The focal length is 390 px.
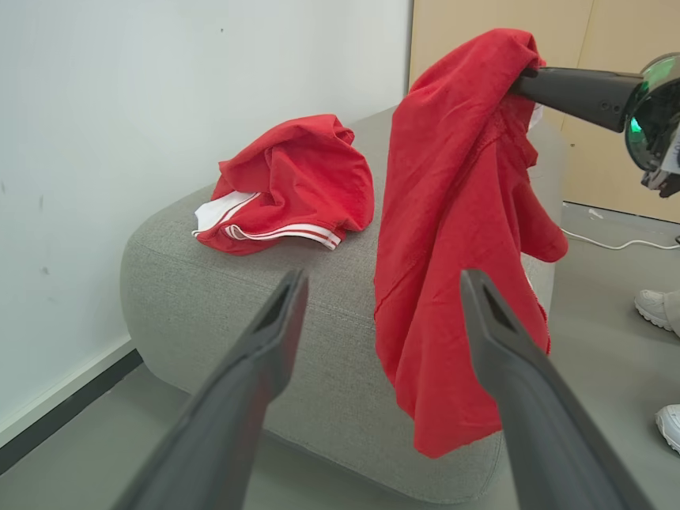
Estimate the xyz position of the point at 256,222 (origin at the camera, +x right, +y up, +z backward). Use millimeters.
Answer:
(-91, 36, -441)

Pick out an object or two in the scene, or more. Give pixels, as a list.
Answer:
- white cable [625,243]

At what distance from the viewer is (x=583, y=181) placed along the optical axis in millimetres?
1371

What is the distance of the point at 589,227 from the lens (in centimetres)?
125.6

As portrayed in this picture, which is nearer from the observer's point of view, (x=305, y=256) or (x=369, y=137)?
(x=305, y=256)

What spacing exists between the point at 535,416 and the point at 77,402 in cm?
77.1

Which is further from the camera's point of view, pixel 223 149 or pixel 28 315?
pixel 223 149

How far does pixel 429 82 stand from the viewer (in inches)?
9.59

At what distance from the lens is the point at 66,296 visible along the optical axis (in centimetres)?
60.7

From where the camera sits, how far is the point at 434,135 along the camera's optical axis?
0.236 m

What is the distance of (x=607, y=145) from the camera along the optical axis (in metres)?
1.278

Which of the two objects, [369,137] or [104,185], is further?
[369,137]

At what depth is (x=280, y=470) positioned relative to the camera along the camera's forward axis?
0.563m

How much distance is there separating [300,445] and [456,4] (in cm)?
155.1

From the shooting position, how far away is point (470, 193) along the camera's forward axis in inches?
8.70

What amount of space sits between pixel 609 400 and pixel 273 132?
0.734 metres

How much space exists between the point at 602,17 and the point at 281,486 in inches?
62.94

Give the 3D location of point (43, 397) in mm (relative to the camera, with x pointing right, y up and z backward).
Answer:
(-452, -217, -601)
